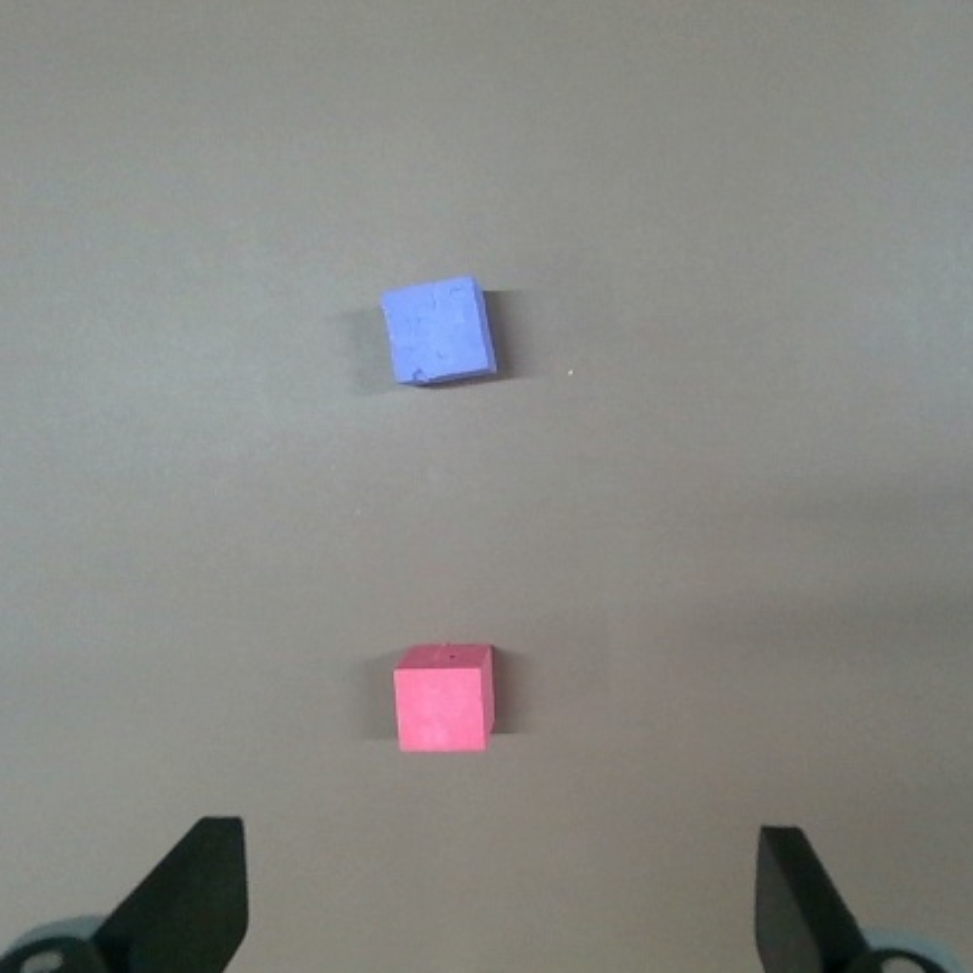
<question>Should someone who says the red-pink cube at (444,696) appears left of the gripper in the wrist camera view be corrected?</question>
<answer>no</answer>
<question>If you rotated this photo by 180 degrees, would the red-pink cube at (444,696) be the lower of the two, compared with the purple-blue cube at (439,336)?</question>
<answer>no</answer>
